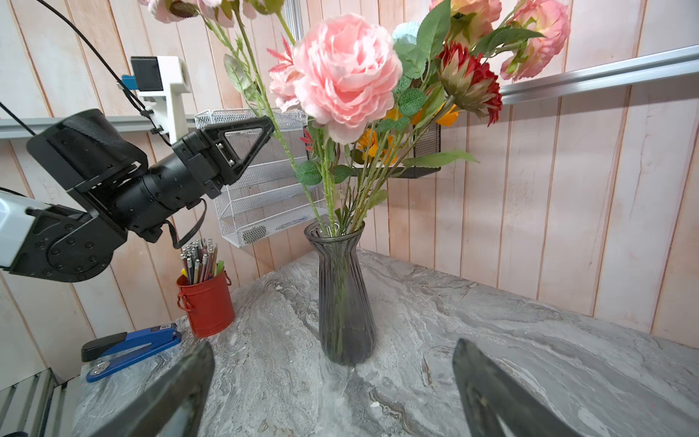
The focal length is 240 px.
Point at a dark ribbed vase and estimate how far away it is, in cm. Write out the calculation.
Pixel: (343, 302)
Opposite edges: (335, 237), (348, 365)
Size in the image = √((348 - 335)² + (365 - 237)²) = 129 px
Real size ≈ 20.4 cm
Distance from the camera = focal length × real size / size in the image = 240 × 20.4 / 129 = 38.0 cm
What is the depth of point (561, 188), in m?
0.437
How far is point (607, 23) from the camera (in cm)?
36.3
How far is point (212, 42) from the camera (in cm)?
65.1
